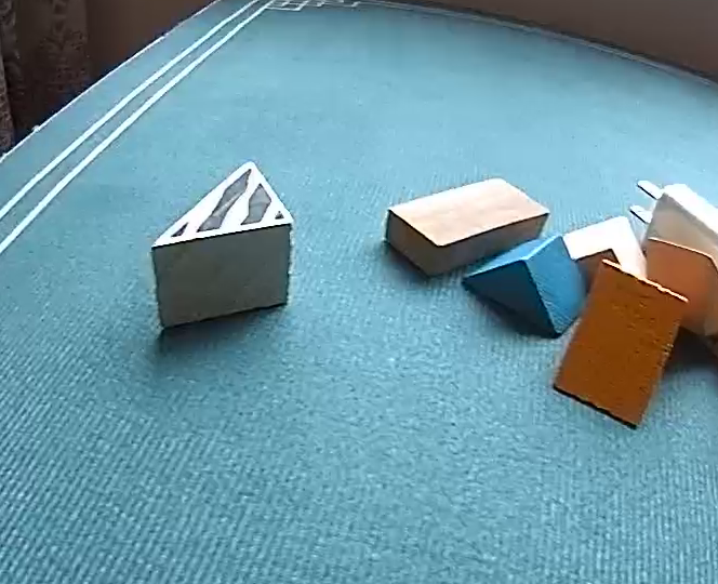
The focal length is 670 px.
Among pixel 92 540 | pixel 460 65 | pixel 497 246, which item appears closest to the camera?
pixel 92 540

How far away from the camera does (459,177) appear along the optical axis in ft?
0.964

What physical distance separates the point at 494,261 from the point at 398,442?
8.6 centimetres

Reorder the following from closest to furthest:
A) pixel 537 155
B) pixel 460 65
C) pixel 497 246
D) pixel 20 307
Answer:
pixel 20 307 < pixel 497 246 < pixel 537 155 < pixel 460 65

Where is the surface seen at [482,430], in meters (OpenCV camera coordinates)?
(0.034, 0.037, 0.176)

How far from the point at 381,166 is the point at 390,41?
0.211 metres

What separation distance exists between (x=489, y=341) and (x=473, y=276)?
0.028 m

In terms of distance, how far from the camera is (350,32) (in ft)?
1.542

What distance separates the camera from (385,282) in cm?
22.4

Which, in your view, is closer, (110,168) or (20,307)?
(20,307)

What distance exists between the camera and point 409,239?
0.760 ft

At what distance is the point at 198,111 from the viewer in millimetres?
329

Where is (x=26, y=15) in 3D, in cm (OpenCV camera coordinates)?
(-34.7, -32.6, 63.0)

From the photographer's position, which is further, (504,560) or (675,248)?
(675,248)

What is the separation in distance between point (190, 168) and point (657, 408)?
204mm

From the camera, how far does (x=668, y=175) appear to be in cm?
33.9

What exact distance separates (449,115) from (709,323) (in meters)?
0.193

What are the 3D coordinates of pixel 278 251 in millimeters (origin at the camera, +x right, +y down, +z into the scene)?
(-23, -12, 194)

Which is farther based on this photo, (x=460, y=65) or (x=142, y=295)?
(x=460, y=65)

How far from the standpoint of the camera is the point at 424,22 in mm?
522

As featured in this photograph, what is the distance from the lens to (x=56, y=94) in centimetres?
69.4

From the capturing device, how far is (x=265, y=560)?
136mm
